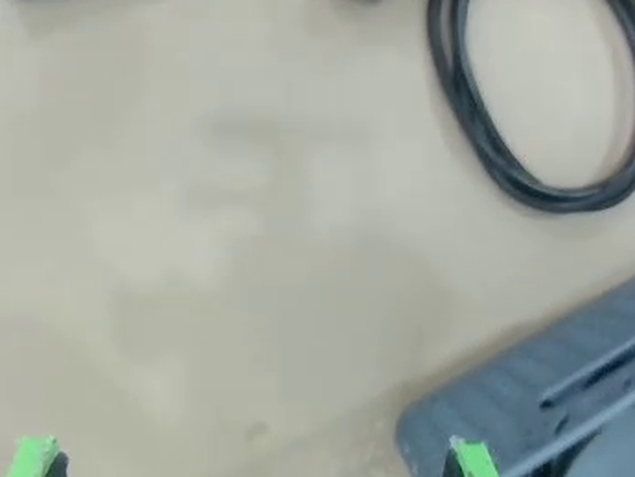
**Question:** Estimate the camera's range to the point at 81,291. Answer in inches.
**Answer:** 13.1 inches

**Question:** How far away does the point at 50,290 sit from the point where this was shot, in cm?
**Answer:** 33.1 centimetres

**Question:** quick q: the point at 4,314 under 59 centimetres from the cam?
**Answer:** Yep

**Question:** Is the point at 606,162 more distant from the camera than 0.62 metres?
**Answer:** Nope

